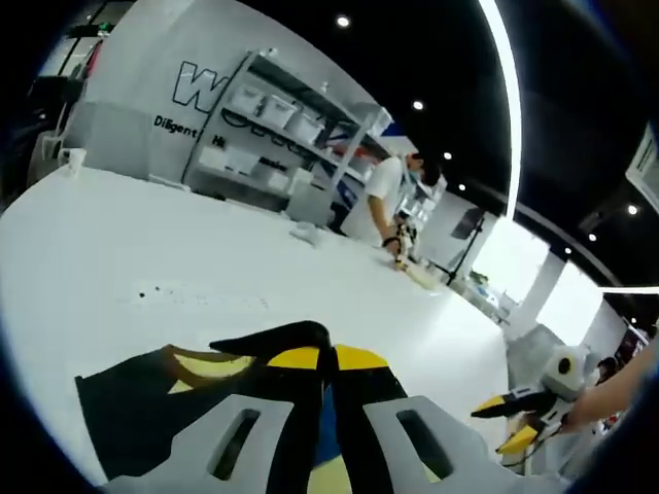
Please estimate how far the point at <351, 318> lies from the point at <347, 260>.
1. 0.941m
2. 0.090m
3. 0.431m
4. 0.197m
3.
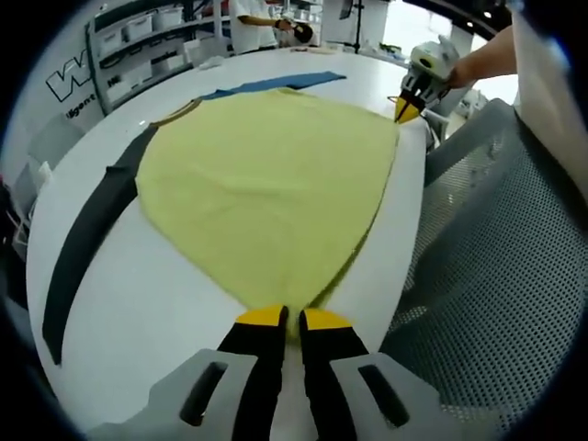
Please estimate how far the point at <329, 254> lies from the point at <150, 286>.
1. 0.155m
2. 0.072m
1.
